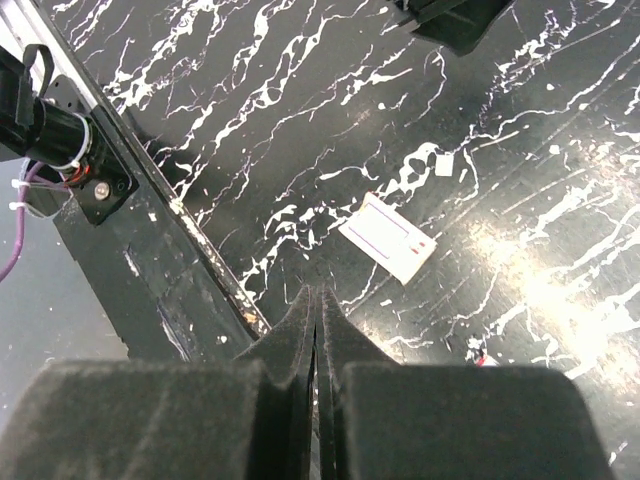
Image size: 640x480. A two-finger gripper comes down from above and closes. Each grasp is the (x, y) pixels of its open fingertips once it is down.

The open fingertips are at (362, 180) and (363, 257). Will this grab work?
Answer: No

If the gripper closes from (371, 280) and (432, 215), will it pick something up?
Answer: Yes

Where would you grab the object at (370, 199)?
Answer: [[363, 267], [412, 208]]

